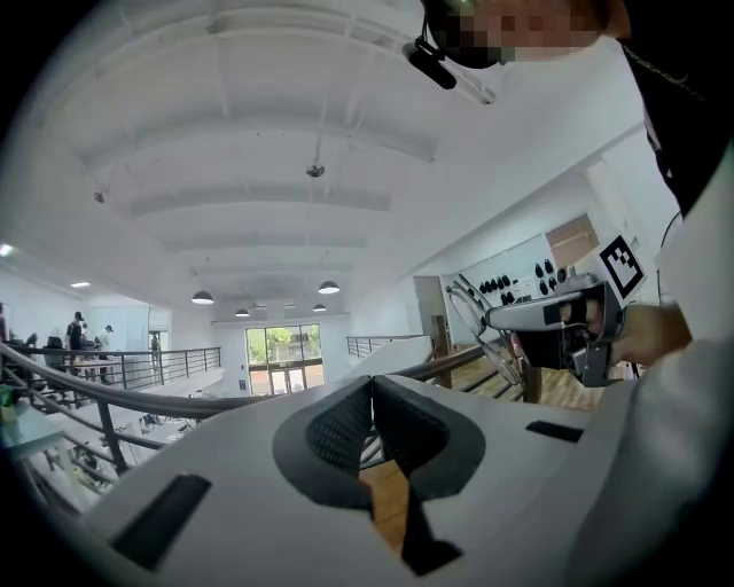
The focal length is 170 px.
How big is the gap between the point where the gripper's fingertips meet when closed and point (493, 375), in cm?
129.5

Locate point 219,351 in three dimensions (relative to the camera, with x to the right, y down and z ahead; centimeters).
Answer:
(-591.7, 231.9, 540.2)

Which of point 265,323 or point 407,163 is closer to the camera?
point 407,163

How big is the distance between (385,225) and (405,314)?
205.6 centimetres

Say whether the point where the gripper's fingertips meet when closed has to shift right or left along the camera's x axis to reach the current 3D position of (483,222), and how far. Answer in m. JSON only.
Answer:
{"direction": "right", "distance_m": 1.357}

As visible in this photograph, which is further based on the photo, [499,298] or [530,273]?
[499,298]

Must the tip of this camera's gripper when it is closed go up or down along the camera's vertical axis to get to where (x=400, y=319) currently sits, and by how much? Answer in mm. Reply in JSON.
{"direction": "down", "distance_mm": 536}

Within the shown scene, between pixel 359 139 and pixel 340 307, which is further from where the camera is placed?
pixel 340 307

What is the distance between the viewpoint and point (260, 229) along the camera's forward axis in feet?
11.574

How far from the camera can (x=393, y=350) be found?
232.0cm

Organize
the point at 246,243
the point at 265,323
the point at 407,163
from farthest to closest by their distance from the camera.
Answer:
1. the point at 265,323
2. the point at 246,243
3. the point at 407,163

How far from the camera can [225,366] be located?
5340 mm

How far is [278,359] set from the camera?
5.969 m

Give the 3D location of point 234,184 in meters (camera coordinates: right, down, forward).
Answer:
(-2.273, -1.842, 2.196)

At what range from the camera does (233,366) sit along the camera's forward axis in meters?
5.466

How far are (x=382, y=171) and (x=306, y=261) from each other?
356.9 centimetres

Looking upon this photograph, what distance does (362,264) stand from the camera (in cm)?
520.7

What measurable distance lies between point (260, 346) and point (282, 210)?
5.357 meters

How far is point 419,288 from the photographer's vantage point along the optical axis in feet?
13.209

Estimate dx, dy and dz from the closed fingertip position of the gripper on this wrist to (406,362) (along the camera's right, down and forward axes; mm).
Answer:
(518, 940, 2216)

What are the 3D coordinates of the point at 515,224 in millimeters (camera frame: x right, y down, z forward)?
(2353, -1111, 2195)

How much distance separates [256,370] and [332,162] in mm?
7319

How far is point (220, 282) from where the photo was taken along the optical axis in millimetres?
4744

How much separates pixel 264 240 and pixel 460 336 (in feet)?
17.904

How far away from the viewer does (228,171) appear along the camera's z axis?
192.3cm

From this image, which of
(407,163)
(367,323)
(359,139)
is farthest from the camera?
(367,323)

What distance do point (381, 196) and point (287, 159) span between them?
1.893 meters
